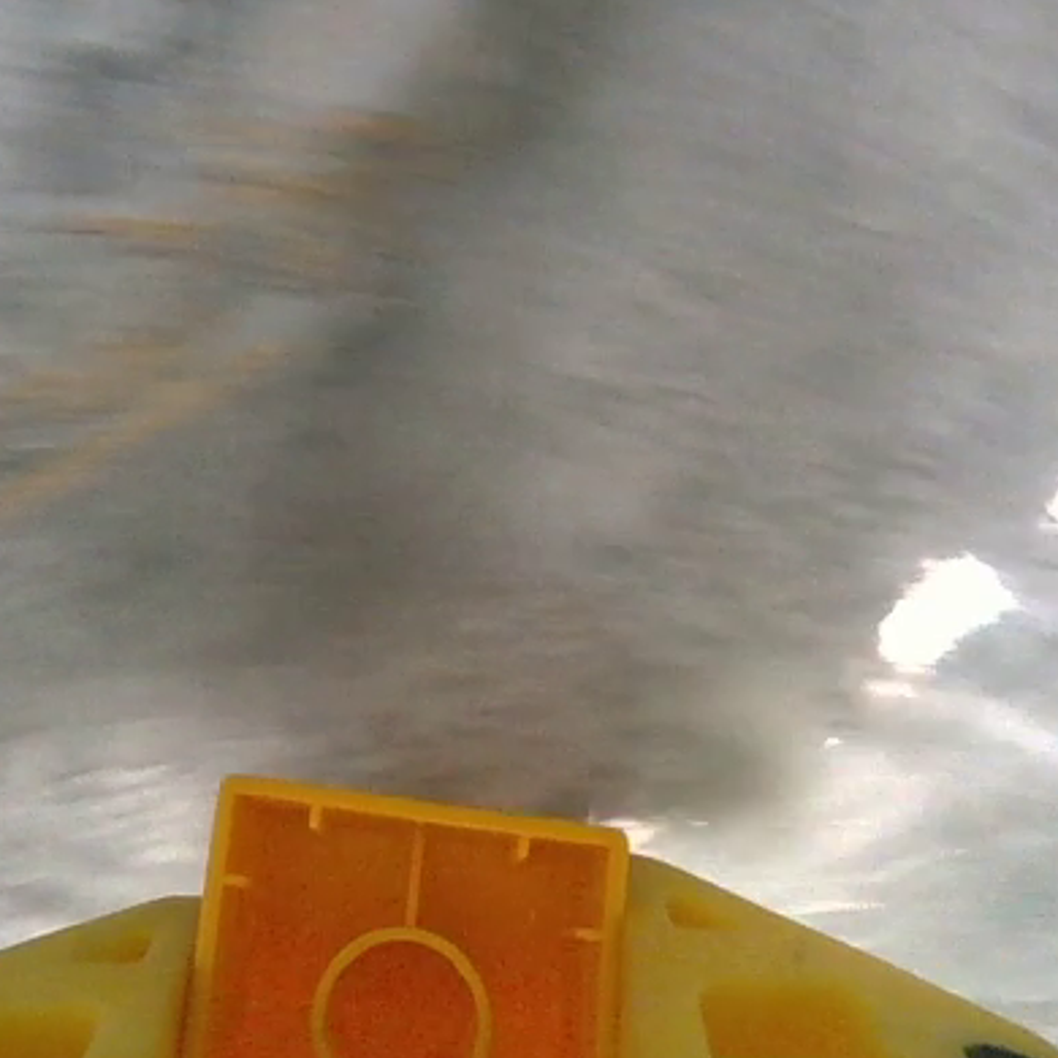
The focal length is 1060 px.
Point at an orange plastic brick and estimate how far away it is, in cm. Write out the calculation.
Location: (405, 975)
Opposite edges: (194, 980), (614, 1005)
Span in pixels = √((614 - 194)² + (1005 - 980)²) = 421 px
Actual span ≈ 2.9 cm
Depth = focal length × actual span / span in pixels = 1060 × 2.9 / 421 = 7.3 cm
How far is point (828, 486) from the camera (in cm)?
8.4
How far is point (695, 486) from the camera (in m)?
0.086
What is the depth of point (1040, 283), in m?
0.074
